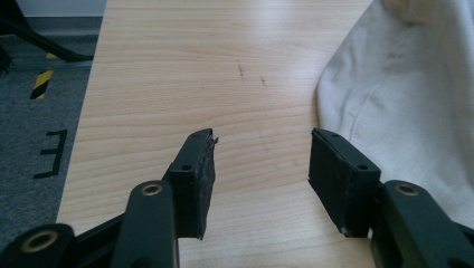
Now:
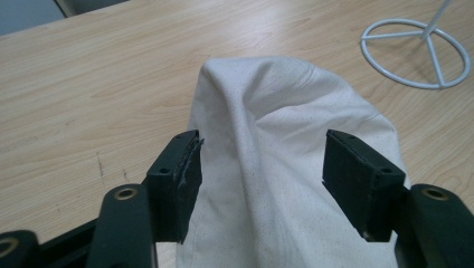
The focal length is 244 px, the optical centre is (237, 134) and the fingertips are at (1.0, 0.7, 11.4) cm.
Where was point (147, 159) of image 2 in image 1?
[282, 76]
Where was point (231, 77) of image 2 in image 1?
out of view
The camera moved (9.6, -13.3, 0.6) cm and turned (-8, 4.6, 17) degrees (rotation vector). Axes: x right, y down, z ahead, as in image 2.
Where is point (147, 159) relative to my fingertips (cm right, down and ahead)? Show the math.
In image 1: (282, 76)
Lens distortion: small
Corrected for the turn = (282, 76) rotated by (8, -4.6, -17) degrees = (239, 31)
Parallax in y = 31 − 159 = -128 px
Pixels from centre = 31 − 134 = -103 px
Depth = (focal length × move down − pixels from centre × move ahead) ÷ parallax = (244 × (-13.3) − (-103) × 0.6) ÷ (-128) = (-3245.2 − (-61.8)) ÷ (-128) = -3183.4 ÷ (-128) = 24.9 cm
Right of the camera = (x − centre x) × depth ÷ focal length = (147 − 237) × 24.9 ÷ 244 = -9.2 cm
Down from the camera = (y − centre y) × depth ÷ focal length = (159 − 134) × 24.9 ÷ 244 = 2.6 cm
Offset = (right, down, depth) − fingertips = (-9.2, 2.6, 24.9) − (1.0, 0.7, 11.4) = (-10.2, 1.9, 13.5) cm
If I closed now, would that point be between the fingertips? no
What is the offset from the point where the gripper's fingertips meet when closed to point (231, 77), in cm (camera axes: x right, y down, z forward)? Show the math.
In image 1: out of view, so can't triangulate
Estimated depth ≈ 15.8 cm
Right of the camera = (x − centre x) × depth ÷ focal length = (231 − 237) × 15.8 ÷ 244 = -0.4 cm
Down from the camera = (y − centre y) × depth ÷ focal length = (77 − 134) × 15.8 ÷ 244 = -3.7 cm
Offset = (right, down, depth) − fingertips = (-0.4, -3.7, 15.8) − (1.0, 0.7, 11.4) = (-1.4, -4.4, 4.4) cm
If I closed now, would that point be between the fingertips? no
